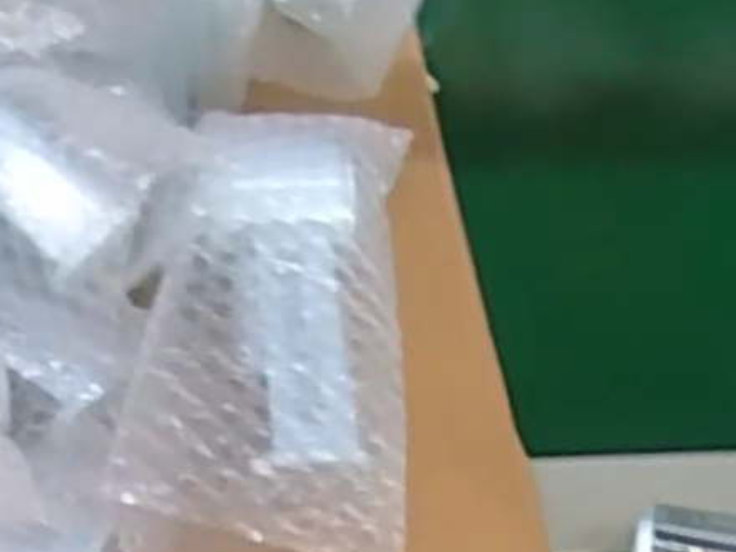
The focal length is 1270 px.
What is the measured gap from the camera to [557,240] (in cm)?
146.3

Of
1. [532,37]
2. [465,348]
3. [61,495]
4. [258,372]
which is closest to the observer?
[61,495]

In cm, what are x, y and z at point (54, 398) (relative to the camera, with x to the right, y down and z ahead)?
(-10.2, 4.0, 40.8)

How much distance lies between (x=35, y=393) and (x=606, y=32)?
1042 mm

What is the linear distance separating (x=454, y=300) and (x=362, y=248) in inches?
2.80

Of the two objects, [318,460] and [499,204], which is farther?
[499,204]

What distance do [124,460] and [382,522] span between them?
81mm

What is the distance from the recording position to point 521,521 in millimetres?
440

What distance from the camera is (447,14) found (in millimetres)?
1403

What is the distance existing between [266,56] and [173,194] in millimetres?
183

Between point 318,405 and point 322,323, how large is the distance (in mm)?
34

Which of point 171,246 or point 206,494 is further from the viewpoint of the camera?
point 171,246

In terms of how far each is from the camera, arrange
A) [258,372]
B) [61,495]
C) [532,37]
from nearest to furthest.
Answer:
[61,495], [258,372], [532,37]

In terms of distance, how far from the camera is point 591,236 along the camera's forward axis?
56.94 inches

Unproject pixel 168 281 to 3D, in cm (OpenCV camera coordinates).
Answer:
(-6.7, 0.2, 42.2)

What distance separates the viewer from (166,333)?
0.403 meters

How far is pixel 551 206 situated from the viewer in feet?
4.779

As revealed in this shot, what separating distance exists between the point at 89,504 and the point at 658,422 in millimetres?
1143

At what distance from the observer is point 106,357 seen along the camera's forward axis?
0.414 metres

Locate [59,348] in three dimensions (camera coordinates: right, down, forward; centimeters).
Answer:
(-10.2, 2.4, 41.4)

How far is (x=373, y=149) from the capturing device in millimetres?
495

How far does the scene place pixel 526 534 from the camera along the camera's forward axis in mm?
437

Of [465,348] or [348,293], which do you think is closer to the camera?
[348,293]
